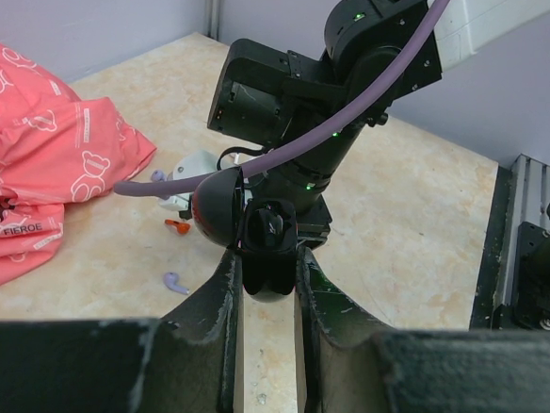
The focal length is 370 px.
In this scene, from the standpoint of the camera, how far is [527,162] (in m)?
0.695

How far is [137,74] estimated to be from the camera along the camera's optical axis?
678 millimetres

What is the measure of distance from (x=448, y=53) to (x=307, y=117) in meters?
0.102

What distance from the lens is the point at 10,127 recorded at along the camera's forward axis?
394 millimetres

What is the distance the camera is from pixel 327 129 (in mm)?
206

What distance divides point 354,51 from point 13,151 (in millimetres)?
371

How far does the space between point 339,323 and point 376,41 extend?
0.677 ft

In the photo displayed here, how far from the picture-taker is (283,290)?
131 millimetres

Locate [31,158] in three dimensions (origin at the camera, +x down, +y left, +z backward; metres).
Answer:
(-0.053, 0.273, -0.406)

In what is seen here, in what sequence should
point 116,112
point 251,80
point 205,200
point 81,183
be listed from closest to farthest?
1. point 205,200
2. point 251,80
3. point 81,183
4. point 116,112

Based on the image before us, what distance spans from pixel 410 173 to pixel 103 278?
482 mm

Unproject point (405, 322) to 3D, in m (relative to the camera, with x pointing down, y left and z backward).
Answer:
(0.131, -0.147, -0.414)

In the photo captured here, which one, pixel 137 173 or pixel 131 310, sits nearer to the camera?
pixel 131 310

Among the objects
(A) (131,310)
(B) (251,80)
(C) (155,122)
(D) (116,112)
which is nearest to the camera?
(B) (251,80)

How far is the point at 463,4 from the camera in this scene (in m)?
0.221

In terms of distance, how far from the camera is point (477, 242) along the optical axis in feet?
1.727

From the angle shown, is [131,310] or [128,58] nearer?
[131,310]

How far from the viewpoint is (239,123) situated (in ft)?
0.899

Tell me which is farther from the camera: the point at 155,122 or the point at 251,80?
the point at 155,122

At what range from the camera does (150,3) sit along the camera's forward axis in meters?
0.707

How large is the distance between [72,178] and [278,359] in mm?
306

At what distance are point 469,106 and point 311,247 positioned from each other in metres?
0.511

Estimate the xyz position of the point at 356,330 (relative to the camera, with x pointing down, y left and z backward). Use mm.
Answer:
(24, -16, -71)
